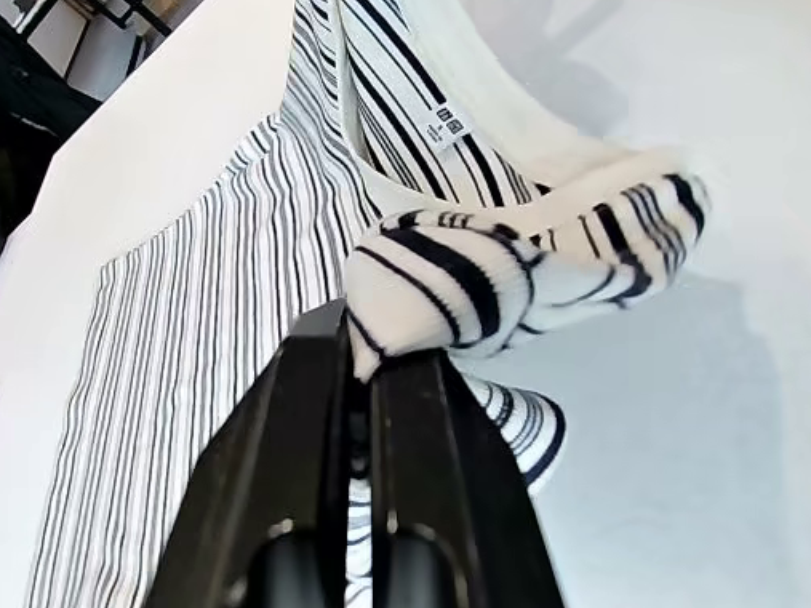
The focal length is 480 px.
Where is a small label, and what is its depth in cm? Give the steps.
Position in the image: (445, 127)
Edge pixels: (426, 137), (463, 114)
Size in the image = sqrt((463 - 426)^2 + (137 - 114)^2) = 44 px
Real size ≈ 1.5 cm
Depth = focal length * real size / size in the image = 480 * 1.5 / 44 = 16.4 cm
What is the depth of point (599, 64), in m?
0.237
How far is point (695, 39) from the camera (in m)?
0.211
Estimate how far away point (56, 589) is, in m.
0.315
